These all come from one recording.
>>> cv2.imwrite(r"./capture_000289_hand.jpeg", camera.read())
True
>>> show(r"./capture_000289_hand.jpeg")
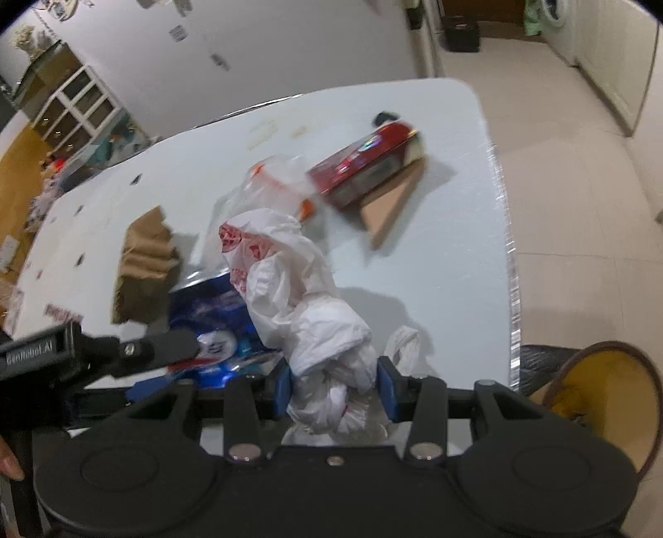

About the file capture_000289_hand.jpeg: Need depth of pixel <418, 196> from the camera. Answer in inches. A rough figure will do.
approximately 9 inches
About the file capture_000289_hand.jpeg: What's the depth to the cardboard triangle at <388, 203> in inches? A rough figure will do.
approximately 9 inches
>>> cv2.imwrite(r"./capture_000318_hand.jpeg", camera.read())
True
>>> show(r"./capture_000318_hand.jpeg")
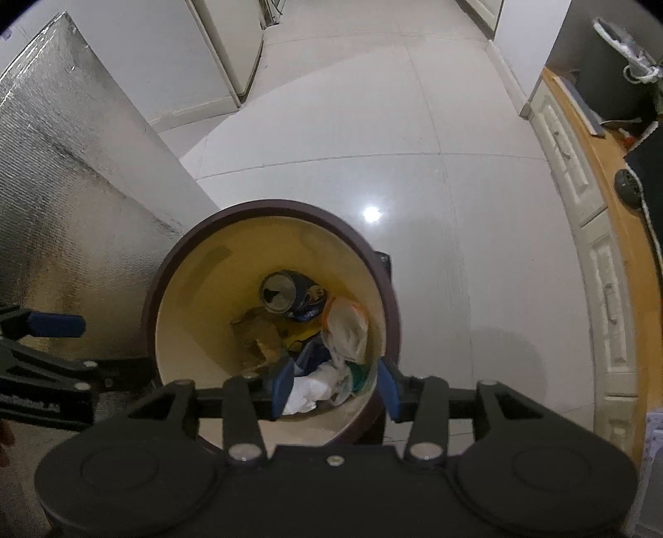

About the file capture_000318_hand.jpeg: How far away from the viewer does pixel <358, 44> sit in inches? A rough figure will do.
approximately 41 inches
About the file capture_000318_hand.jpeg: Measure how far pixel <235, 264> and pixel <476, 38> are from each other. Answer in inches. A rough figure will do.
approximately 62 inches
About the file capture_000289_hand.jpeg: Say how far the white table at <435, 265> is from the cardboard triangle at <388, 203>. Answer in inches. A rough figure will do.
approximately 2 inches
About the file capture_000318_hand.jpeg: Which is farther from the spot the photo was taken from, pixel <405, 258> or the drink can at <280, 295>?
pixel <405, 258>
